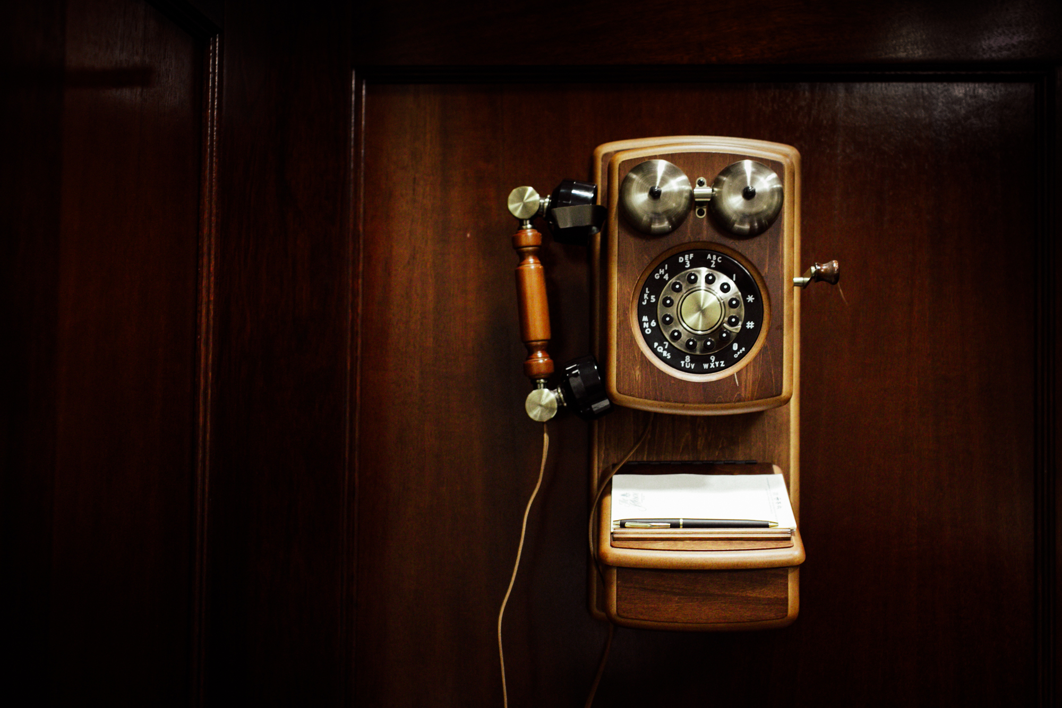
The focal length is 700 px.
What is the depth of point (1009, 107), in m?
0.722
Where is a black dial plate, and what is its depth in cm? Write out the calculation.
Location: (700, 312)
Edge pixels: (638, 291), (758, 331)
Apparent size = √((758 - 638)² + (331 - 291)²) = 126 px
Physical size ≈ 11.1 cm
Distance from the camera = focal length × physical size / apparent size = 700 × 11.1 / 126 = 61.7 cm
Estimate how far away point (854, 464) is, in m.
0.724
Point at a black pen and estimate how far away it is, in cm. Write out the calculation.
Location: (695, 523)
Edge pixels: (619, 523), (776, 523)
Apparent size = 776 - 619 = 157 px
Physical size ≈ 13.4 cm
Distance from the camera = focal length × physical size / apparent size = 700 × 13.4 / 157 = 59.7 cm
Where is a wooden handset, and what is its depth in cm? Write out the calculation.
Location: (534, 303)
Edge pixels: (553, 190), (555, 414)
Apparent size = √((555 - 553)² + (414 - 190)²) = 224 px
Physical size ≈ 20.1 cm
Distance from the camera = focal length × physical size / apparent size = 700 × 20.1 / 224 = 62.8 cm
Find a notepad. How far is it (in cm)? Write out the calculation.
Location: (701, 497)
Edge pixels: (611, 493), (788, 500)
Apparent size = √((788 - 611)² + (500 - 493)²) = 177 px
Physical size ≈ 15.6 cm
Distance from the camera = focal length × physical size / apparent size = 700 × 15.6 / 177 = 61.7 cm
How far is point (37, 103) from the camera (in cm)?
53.2
